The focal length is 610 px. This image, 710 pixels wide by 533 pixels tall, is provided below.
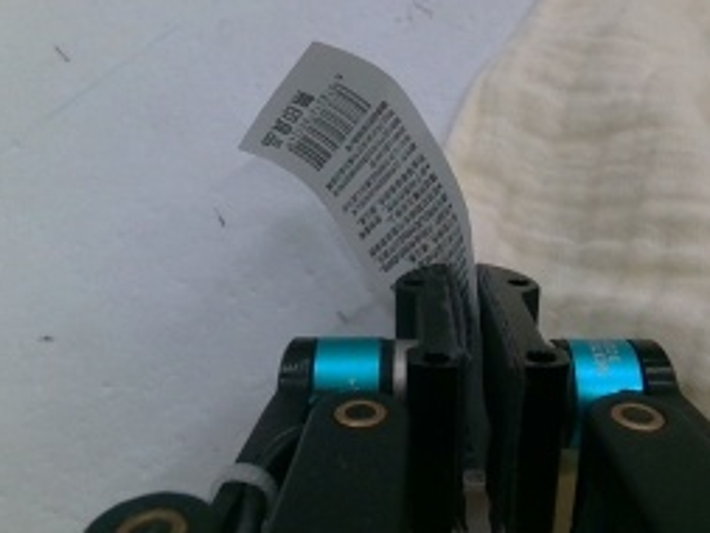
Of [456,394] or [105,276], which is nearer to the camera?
[456,394]

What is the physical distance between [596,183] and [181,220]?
0.084 m

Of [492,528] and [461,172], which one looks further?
[461,172]

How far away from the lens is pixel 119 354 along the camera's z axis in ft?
0.373

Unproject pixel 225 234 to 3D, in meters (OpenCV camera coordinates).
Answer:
(-0.025, -0.006, 0.122)

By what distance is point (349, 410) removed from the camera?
7.2 centimetres

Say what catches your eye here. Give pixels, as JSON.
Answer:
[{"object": "white printed label", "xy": [369, 180]}]

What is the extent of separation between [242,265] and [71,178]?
0.041 m

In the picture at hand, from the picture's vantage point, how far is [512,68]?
0.135 meters

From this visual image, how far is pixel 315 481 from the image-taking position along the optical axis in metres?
0.060

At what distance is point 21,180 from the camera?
5.05 inches

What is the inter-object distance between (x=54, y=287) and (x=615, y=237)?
109 millimetres

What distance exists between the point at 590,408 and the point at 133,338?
0.082 meters

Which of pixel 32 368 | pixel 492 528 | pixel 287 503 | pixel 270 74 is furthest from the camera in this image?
pixel 270 74

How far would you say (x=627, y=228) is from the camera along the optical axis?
0.389ft

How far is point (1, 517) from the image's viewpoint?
10.4cm

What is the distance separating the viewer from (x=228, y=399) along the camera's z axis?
0.359 feet

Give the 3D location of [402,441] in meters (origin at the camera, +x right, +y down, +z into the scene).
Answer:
(0.005, 0.019, 0.065)
